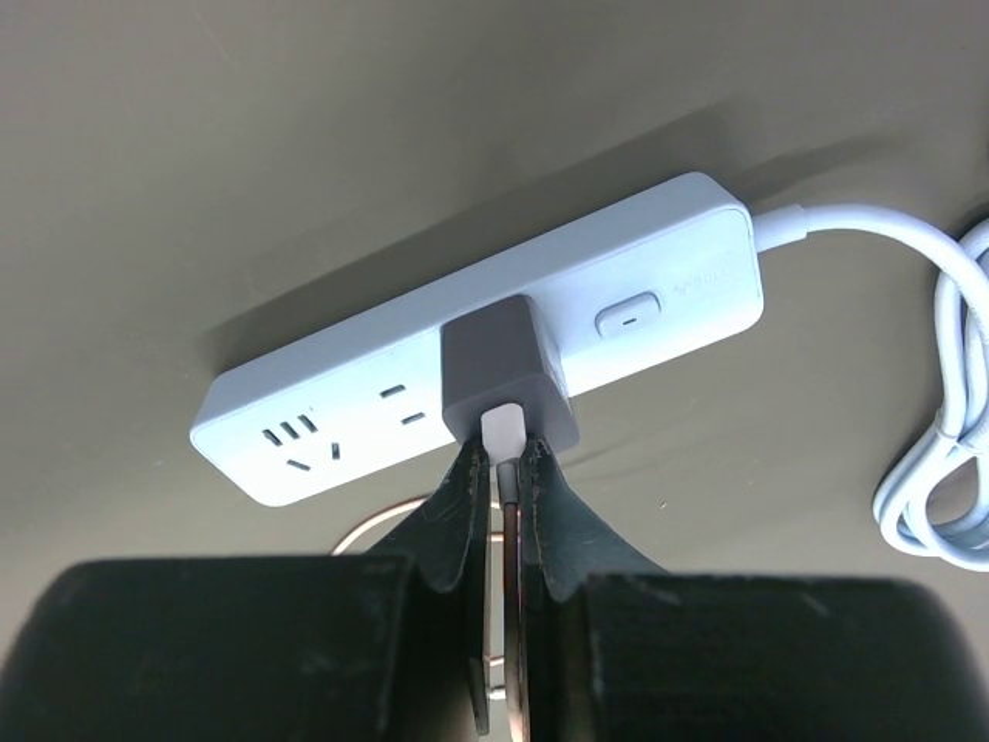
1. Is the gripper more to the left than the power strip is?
Yes
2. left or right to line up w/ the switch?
Right
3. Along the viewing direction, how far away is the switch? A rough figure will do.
About 17 centimeters
